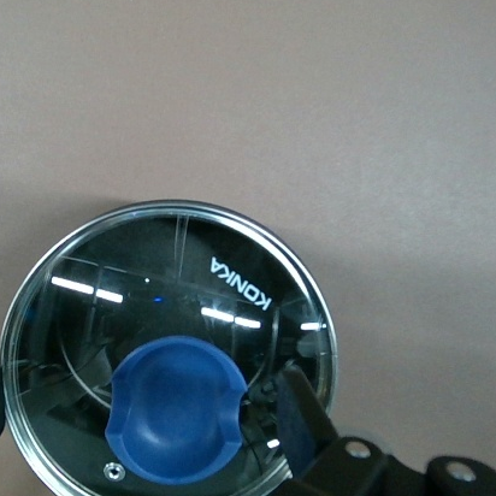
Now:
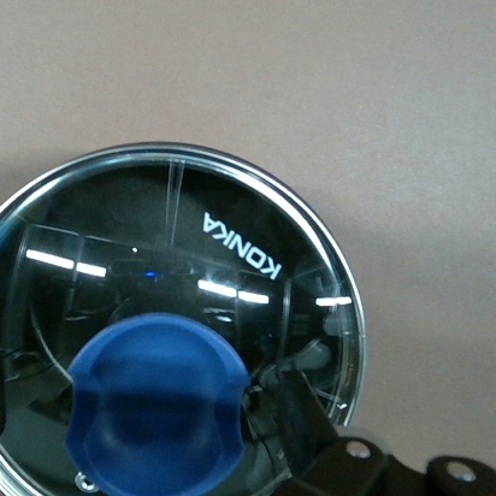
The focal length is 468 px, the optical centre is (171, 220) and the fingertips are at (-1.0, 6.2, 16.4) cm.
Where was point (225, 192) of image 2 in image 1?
[228, 240]
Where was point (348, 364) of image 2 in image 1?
[324, 378]
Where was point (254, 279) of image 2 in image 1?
[248, 308]
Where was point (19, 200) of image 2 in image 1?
[60, 248]
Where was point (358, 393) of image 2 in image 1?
[331, 401]
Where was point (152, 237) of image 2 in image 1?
[162, 270]
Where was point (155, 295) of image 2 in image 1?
[168, 319]
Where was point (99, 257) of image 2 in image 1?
[116, 285]
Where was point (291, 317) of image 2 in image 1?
[279, 339]
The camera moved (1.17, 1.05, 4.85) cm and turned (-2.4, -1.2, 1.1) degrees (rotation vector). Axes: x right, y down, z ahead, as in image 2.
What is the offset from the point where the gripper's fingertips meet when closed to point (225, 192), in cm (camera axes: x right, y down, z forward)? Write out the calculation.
In image 1: (228, 240)
Lens distortion: small
With the camera's turn undone = (228, 240) rotated by (2.4, 1.2, -1.1) degrees = (238, 219)
Shift in y = 219 − 192 = 27 px
Pixels from centre = 219 − 220 = -1 px
Depth = (focal length × move down − pixels from centre × move ahead) ÷ shift = (468 × 1.05 − (-1) × 4.85) ÷ 27 = (491.4 − (-4.85)) ÷ 27 = 496.25 ÷ 27 = 18.4 cm
Right of the camera = (x − centre x) × depth ÷ focal length = (225 − 171) × 18.4 ÷ 468 = 2.1 cm
Down from the camera = (y − centre y) × depth ÷ focal length = (192 − 220) × 18.4 ÷ 468 = -1.1 cm
Offset = (right, down, depth) − fingertips = (2.1, -1.1, 18.4) − (-1.0, 6.2, 16.4) = (3.1, -7.3, 2.0) cm
Would the fingertips close on that exact spot? no
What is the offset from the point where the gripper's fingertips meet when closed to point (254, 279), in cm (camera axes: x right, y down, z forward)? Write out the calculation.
In image 1: (248, 308)
Lens distortion: small
With the camera's turn undone = (248, 308) rotated by (2.4, 1.2, -1.1) degrees = (259, 287)
Shift in y = 287 − 279 = 8 px, too small to triangulate
Depth ≈ 18.6 cm
Right of the camera = (x − centre x) × depth ÷ focal length = (254 − 171) × 18.6 ÷ 468 = 3.3 cm
Down from the camera = (y − centre y) × depth ÷ focal length = (279 − 220) × 18.6 ÷ 468 = 2.3 cm
Offset = (right, down, depth) − fingertips = (3.3, 2.3, 18.6) − (-1.0, 6.2, 16.4) = (4.3, -3.9, 2.2) cm
Would the fingertips close on that exact spot? no
